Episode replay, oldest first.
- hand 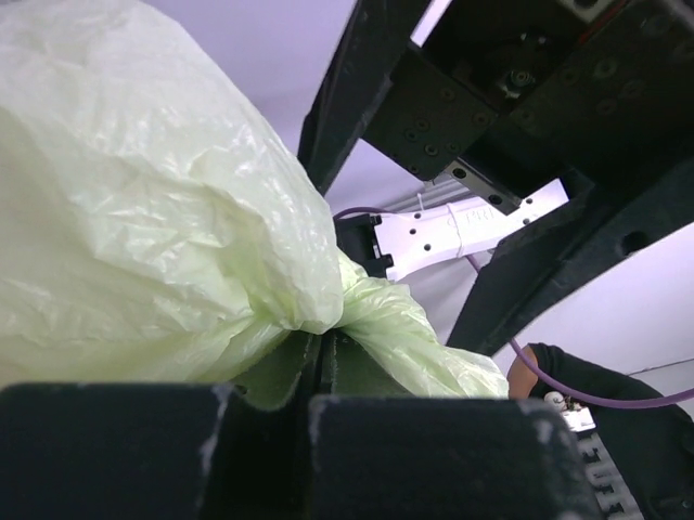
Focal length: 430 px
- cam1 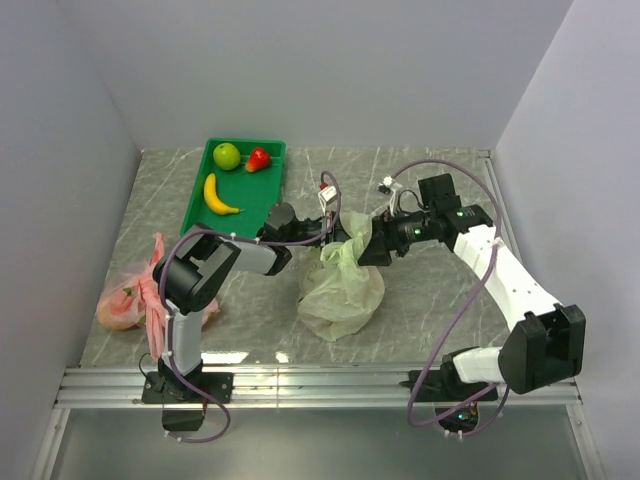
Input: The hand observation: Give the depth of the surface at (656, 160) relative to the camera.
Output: Around 12.1 centimetres.
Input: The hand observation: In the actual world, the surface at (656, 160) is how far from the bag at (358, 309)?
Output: They're about 9.6 centimetres apart.
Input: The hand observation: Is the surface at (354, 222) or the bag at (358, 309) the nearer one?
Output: That's the bag at (358, 309).
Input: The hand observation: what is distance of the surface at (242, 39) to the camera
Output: I'd estimate 54.2 centimetres.
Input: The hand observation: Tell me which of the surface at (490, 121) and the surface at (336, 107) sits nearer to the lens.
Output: The surface at (336, 107) is in front.
